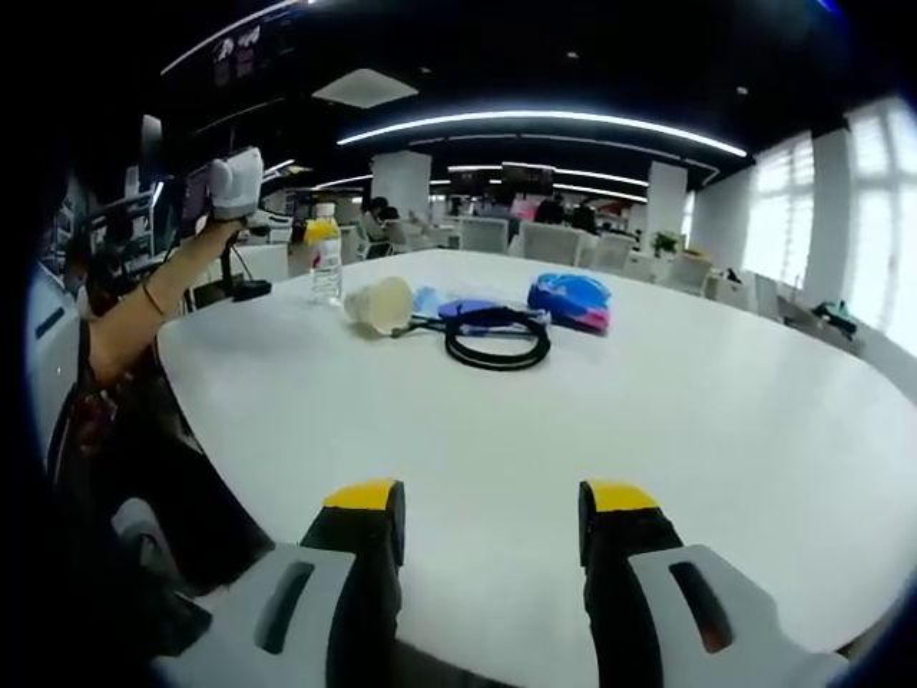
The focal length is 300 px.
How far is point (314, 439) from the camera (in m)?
0.20
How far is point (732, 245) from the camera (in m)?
3.30
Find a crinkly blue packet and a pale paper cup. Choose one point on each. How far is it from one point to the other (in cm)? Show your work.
Crinkly blue packet: at (570, 301), depth ≈ 45.2 cm
Pale paper cup: at (378, 306), depth ≈ 36.8 cm
Gap in the image plane ≈ 27.0 cm
Depth gap = 45.2 - 36.8 = 8.4 cm
Distance = sqrt(gap in the image plane^2 + depth gap^2) = sqrt(27.0^2 + 8.4^2) = 28.3 cm
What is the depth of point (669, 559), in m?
0.05
